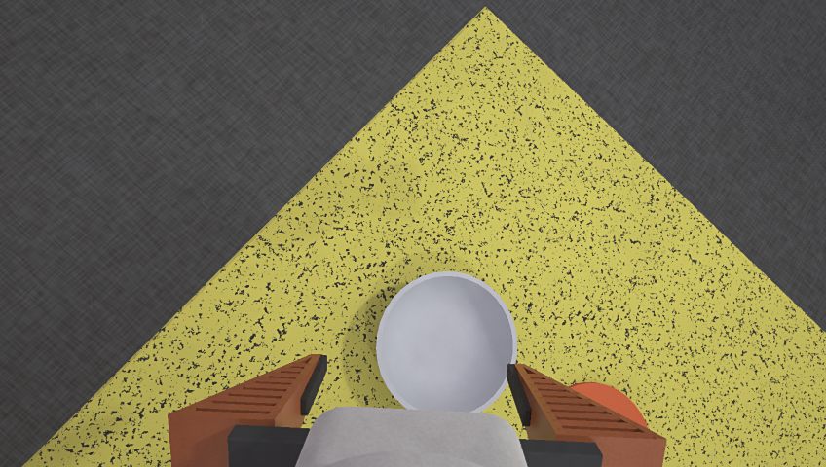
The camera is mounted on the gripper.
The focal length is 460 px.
The Euclidean distance from the gripper fingertips to the bowl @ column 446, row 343 is 138 millimetres.
I need to move sideways to line up with point column 514, row 410, and the move is 65 millimetres to the right.
Aligning the TCP with point column 707, row 395 requires a shift to the right.
